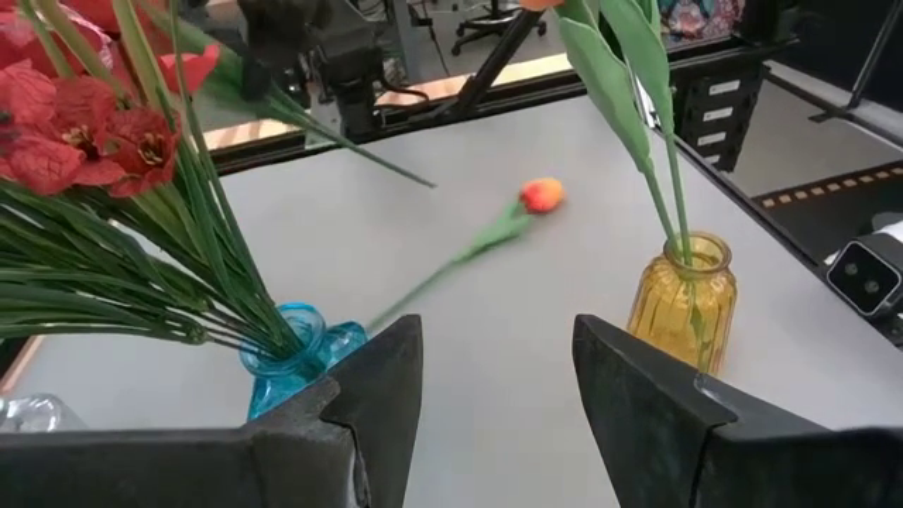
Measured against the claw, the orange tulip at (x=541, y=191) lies right.
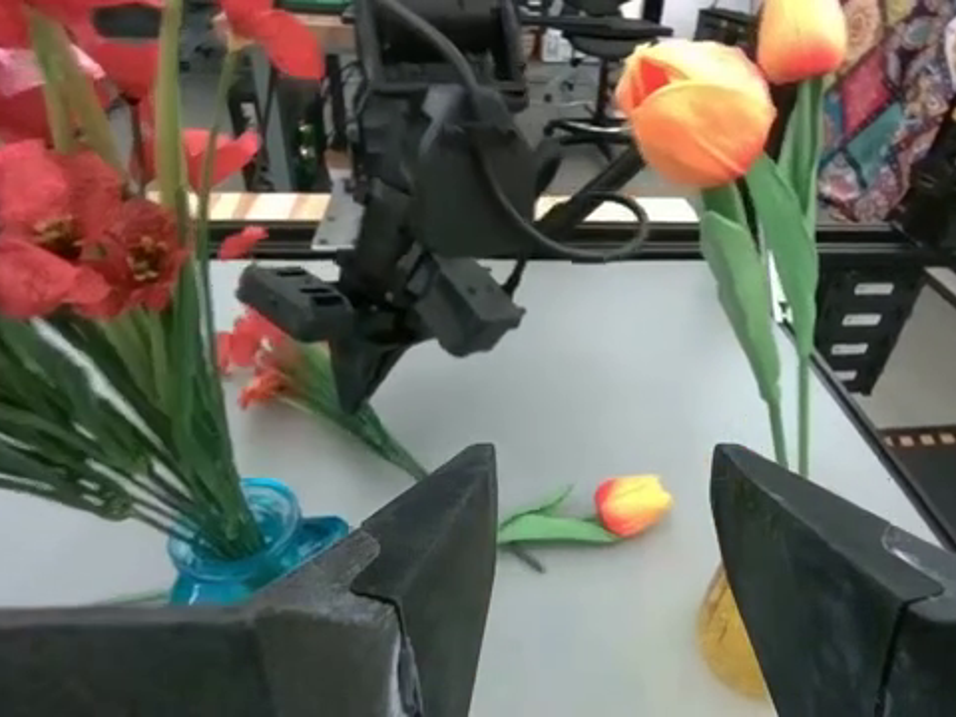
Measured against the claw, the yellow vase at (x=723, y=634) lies right.
